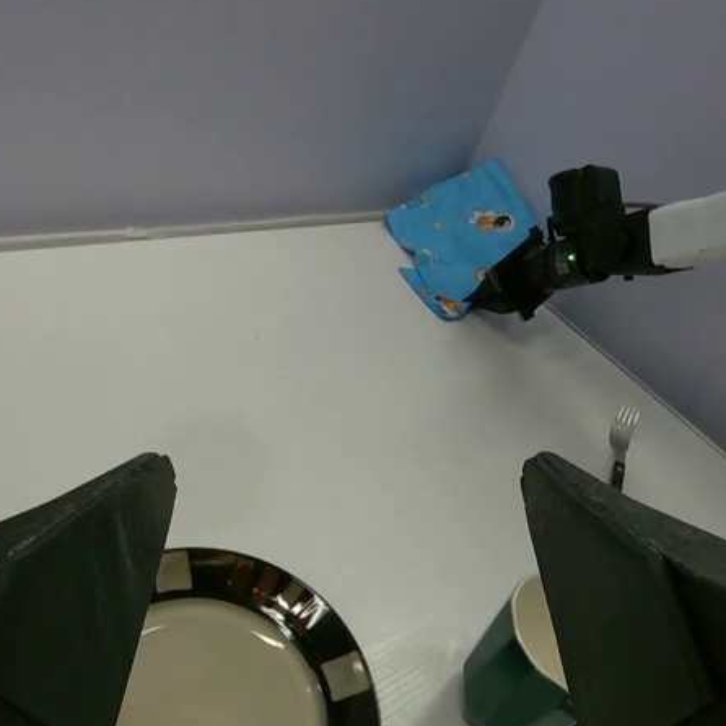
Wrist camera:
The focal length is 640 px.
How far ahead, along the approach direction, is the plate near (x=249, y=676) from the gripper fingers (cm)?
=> Approx. 3.0 cm
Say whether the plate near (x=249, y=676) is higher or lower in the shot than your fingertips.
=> Lower
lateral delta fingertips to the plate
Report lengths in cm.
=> Left 7.2 cm
